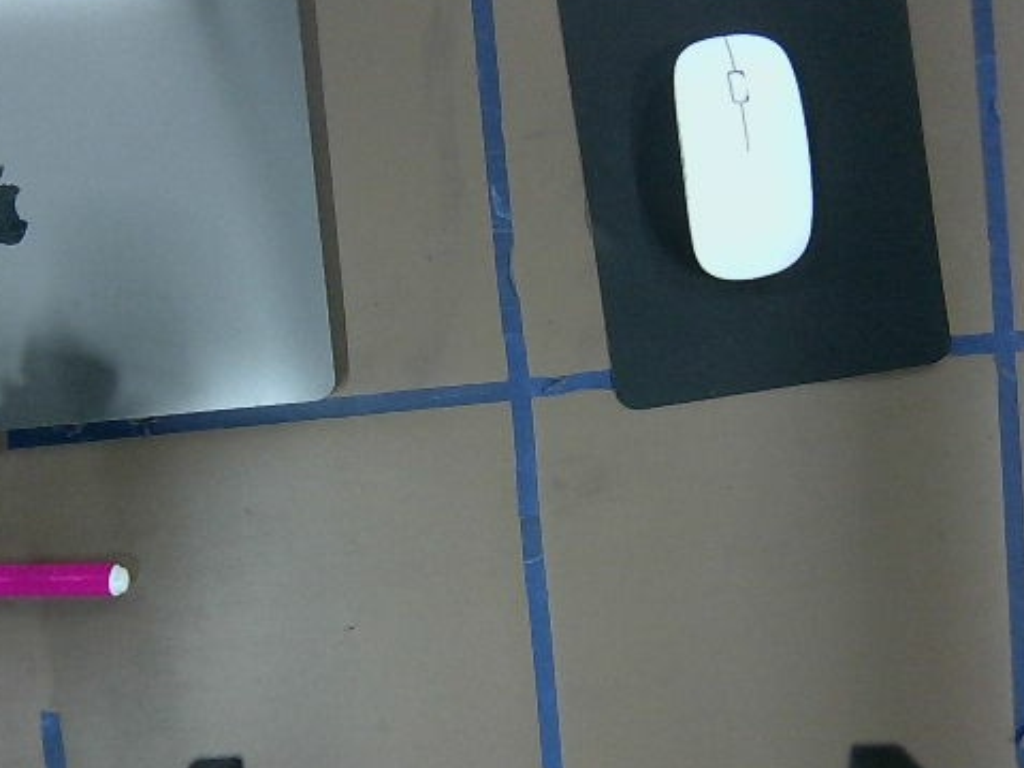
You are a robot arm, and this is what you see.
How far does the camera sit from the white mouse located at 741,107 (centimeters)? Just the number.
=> 45.3
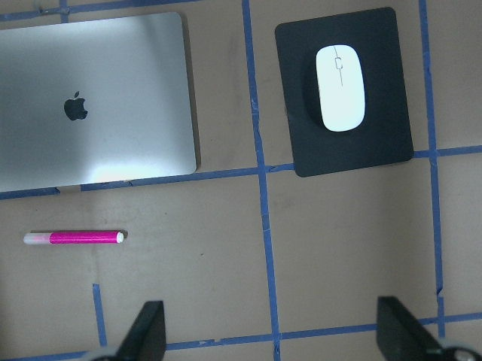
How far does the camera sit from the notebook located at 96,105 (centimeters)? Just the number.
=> 47.1
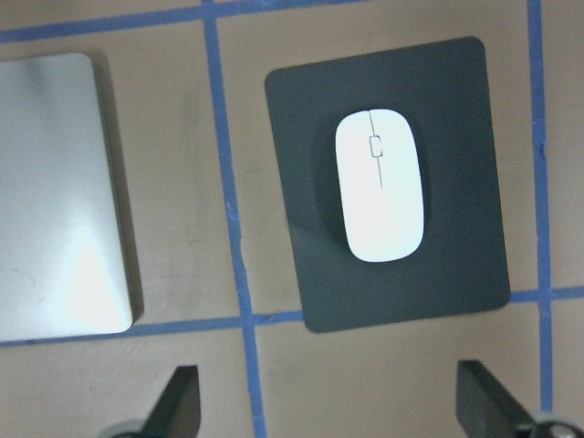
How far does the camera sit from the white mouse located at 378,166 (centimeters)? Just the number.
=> 30.2
